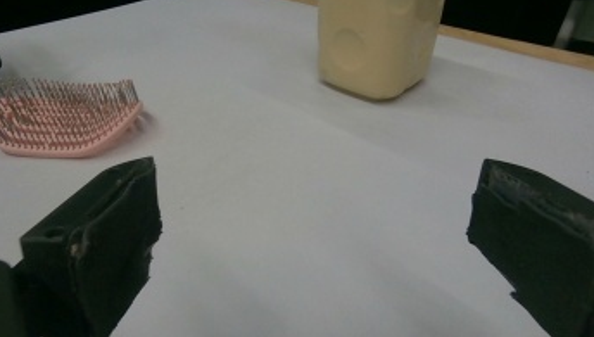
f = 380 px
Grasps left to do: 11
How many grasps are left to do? 11 grasps
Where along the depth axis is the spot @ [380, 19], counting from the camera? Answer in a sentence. The spot @ [380, 19] sits about 27.0 centimetres away.
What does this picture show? It shows a gripper's dark fingers open over a white table with a pink brush and a cream-coloured object on it.
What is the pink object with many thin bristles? It is a hairbrush lying with its bristles facing up.
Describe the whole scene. Two dark gripper fingers reach in from the left and right over a white tabletop. A pink brush lies at the left with its bristles up, and a cream-coloured object with rounded corners stands towards the back, its top cut off by the frame.
